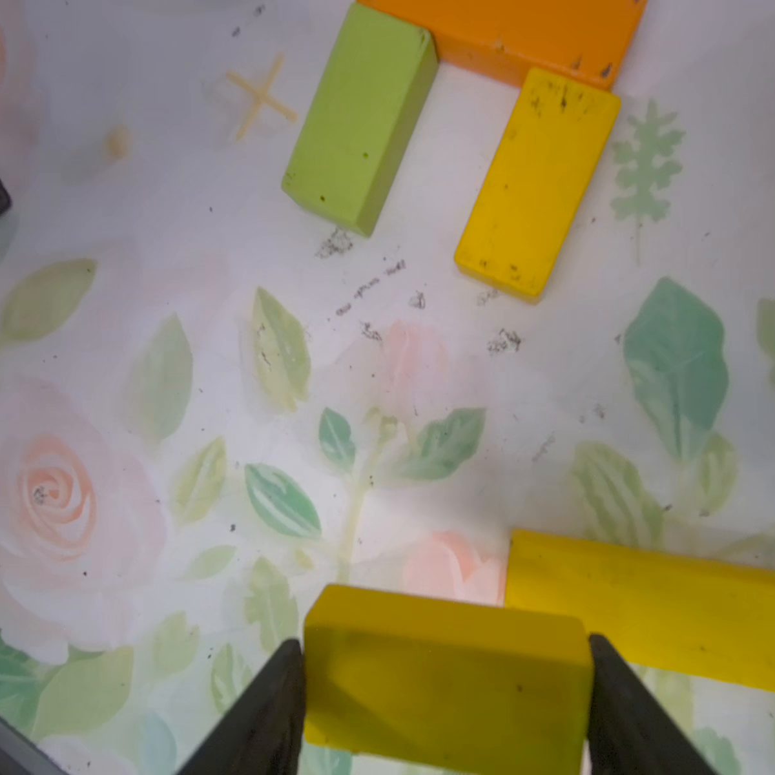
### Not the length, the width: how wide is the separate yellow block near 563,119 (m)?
0.029 metres

